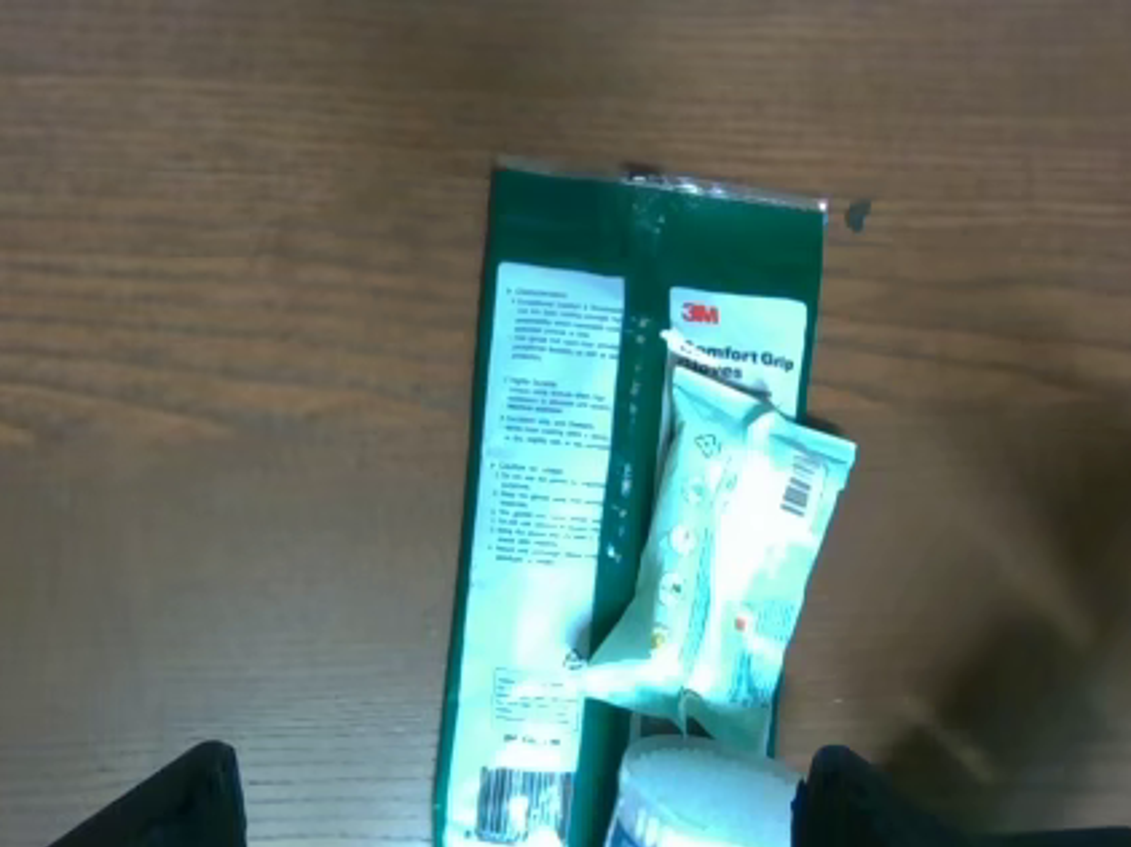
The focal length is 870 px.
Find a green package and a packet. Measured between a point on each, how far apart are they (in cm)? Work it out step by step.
Green package: at (633, 255), depth: about 35.2 cm
Packet: at (687, 658), depth: about 31.8 cm
Gap across the image: about 15.6 cm
Depth gap = 35.2 - 31.8 = 3.4 cm
Straight-line distance = sqrt(gap across the image^2 + depth gap^2) = sqrt(15.6^2 + 3.4^2) = 16.0 cm
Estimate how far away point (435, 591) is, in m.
0.35
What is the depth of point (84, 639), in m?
0.33
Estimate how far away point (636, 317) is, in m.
0.35
